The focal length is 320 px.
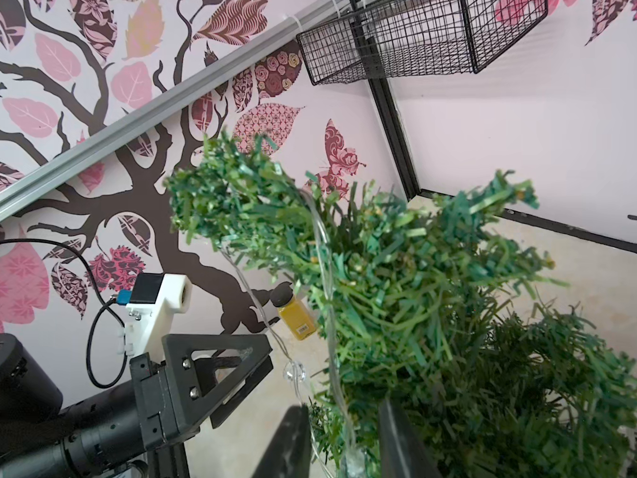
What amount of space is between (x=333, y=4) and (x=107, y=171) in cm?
49.7

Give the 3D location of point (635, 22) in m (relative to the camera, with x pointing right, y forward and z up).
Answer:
(0.383, 0.352, 0.243)

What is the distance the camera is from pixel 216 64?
549 millimetres

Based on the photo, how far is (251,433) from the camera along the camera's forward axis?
53.7cm

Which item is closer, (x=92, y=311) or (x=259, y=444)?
(x=259, y=444)

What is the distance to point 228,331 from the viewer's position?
2.400 feet

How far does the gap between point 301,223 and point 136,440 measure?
0.260 meters

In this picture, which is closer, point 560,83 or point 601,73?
point 601,73

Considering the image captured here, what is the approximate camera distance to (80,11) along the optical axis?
1.572ft

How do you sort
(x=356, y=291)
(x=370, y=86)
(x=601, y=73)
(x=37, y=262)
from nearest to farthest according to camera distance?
(x=356, y=291), (x=601, y=73), (x=37, y=262), (x=370, y=86)

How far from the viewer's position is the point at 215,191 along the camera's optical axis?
0.108m

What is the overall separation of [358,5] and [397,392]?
27.57 inches

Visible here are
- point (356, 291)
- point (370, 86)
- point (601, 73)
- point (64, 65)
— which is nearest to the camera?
point (356, 291)

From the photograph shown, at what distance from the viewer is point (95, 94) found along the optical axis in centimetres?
51.1

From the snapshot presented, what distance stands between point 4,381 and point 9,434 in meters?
0.034

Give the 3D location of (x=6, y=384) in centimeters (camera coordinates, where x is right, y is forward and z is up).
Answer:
(-20.7, 23.0, -9.1)

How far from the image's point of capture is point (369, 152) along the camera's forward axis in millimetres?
782

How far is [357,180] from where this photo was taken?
786 millimetres

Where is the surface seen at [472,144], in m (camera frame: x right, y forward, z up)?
(0.322, 0.636, 0.184)

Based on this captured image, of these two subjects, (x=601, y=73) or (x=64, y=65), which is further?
(x=64, y=65)

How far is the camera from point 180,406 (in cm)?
23.9

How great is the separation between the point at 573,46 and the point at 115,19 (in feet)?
2.172

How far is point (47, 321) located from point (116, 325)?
96 mm
